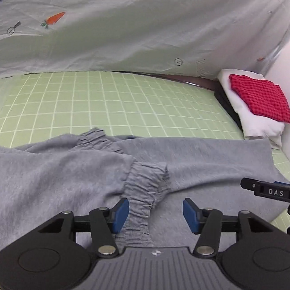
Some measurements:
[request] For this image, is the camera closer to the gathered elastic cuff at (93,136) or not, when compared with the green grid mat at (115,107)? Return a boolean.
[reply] True
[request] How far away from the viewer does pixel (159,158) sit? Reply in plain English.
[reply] From the lens, pixel (159,158) is about 284 mm away.
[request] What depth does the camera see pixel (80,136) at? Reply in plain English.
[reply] Pixel (80,136) is at a depth of 239 mm.
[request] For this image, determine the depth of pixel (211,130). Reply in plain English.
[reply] Pixel (211,130) has a depth from the camera of 428 mm.
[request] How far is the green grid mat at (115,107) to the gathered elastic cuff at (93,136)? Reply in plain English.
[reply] The 3D distance between the green grid mat at (115,107) and the gathered elastic cuff at (93,136) comes to 143 mm.
